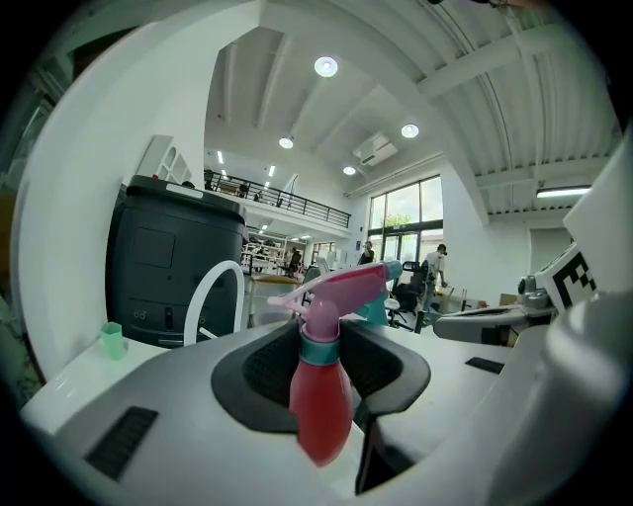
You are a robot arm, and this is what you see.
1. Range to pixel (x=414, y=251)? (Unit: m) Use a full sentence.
The estimated depth of pixel (x=414, y=251) from the camera is 4.63 meters.
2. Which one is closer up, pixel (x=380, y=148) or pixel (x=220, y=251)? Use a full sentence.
Pixel (x=380, y=148) and pixel (x=220, y=251) differ in depth, and the closer of them is pixel (x=220, y=251).
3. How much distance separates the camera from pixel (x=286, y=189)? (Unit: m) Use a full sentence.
The camera is separated from pixel (x=286, y=189) by 6.13 meters.
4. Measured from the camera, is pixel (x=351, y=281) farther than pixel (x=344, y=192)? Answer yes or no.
No
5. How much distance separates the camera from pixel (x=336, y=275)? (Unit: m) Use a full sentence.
From where the picture was taken, pixel (x=336, y=275) is about 0.09 meters away.
